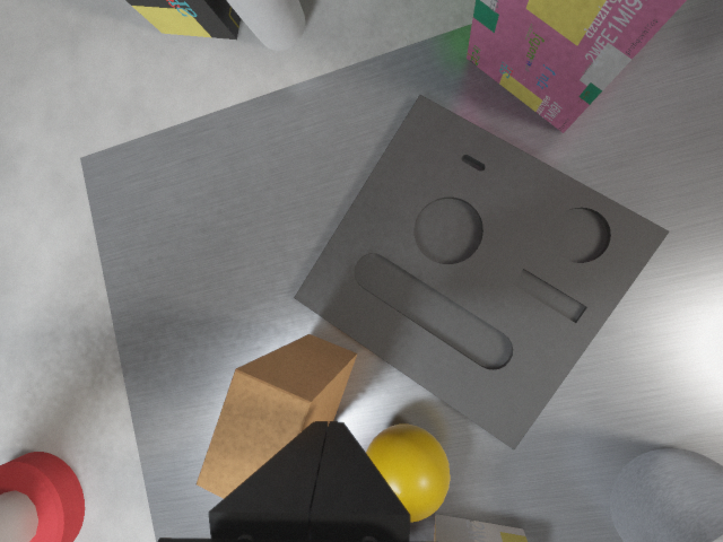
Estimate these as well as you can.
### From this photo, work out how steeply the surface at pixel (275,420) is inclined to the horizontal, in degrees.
approximately 0 degrees

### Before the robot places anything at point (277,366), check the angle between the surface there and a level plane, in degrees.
approximately 90 degrees

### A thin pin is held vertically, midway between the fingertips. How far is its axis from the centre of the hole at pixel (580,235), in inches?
approximately 7 in

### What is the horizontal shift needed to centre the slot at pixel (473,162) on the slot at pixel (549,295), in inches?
approximately 4 in

